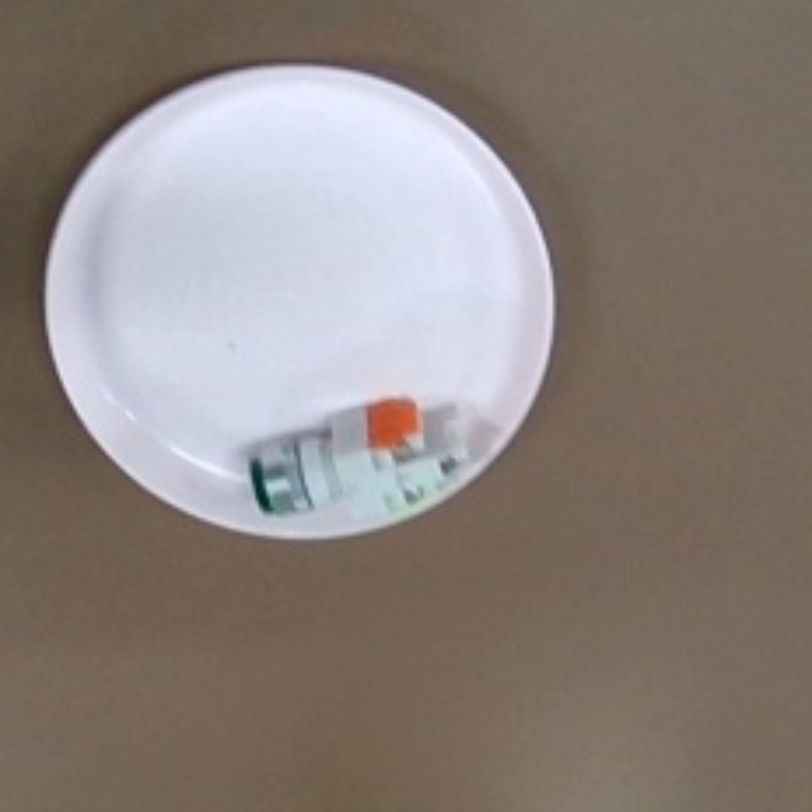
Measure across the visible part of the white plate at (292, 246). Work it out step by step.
Actual size ≈ 18.3 cm
Opposite edges: (47, 302), (551, 302)
Apparent size = 551 - 47 = 504 px
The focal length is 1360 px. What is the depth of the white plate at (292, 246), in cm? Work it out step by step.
Depth = focal length × actual size / apparent size = 1360 × 18.3 / 504 = 49.4 cm
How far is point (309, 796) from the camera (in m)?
0.645
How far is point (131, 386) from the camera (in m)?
0.516
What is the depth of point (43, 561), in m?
0.568
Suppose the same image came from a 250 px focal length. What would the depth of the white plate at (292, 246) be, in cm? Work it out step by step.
Depth = focal length × actual size / apparent size = 250 × 18.3 / 504 = 9.1 cm
